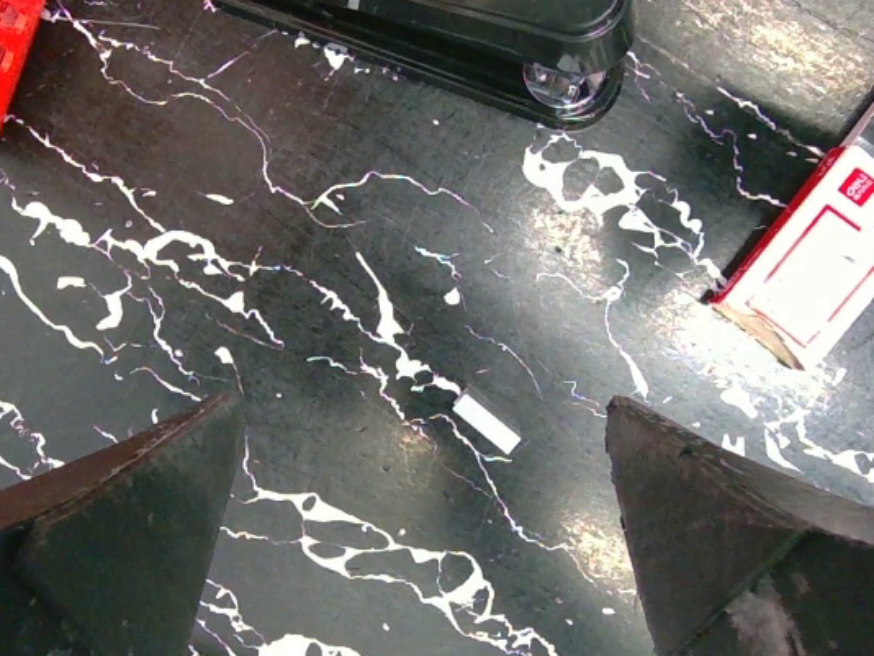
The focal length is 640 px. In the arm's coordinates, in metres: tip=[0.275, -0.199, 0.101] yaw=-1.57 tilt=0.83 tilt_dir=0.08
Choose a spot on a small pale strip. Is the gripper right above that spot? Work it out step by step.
Small pale strip: pixel (486, 422)
Going straight down, the gripper lands at: (443, 372)
Error right in the picture ≈ 0.016 m
Error up in the picture ≈ -0.016 m
Picture right, in the arm's axes = (cos(yaw), sin(yaw)) = (cos(-1.57), sin(-1.57)) = (0.001, -1.000)
Picture up, in the arm's axes = (-sin(yaw), cos(yaw)) = (1.000, 0.001)
Move = error right · picture right + error up · picture up = 0.016 · (0.001, -1.000) + (-0.016) · (1.000, 0.001) = (-0.016, -0.016) m
Target = tip + move = (0.275, -0.199) + (-0.016, -0.016) = (0.259, -0.215) m
Distance to move = √((-0.016)² + (-0.016)²) = 0.023 m
Lined up (within 0.02 m)? 0.023 ≥ 0.02, so no
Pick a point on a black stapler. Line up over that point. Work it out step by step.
Black stapler: pixel (442, 5)
Going straight down, the gripper lands at: (443, 372)
Error right in the picture ≈ 0.002 m
Error up in the picture ≈ 0.106 m
Picture right, in the arm's axes = (cos(yaw), sin(yaw)) = (cos(-1.57), sin(-1.57)) = (0.001, -1.000)
Picture up, in the arm's axes = (-sin(yaw), cos(yaw)) = (1.000, 0.001)
Move = error right · picture right + error up · picture up = 0.002 · (0.001, -1.000) + 0.106 · (1.000, 0.001) = (0.106, -0.002) m
Target = tip + move = (0.275, -0.199) + (0.106, -0.002) = (0.381, -0.201) m
Distance to move = √(0.106² + (-0.002)²) = 0.106 m
Lined up to begin with (within 0.02 m)? 0.106 ≥ 0.02, so no
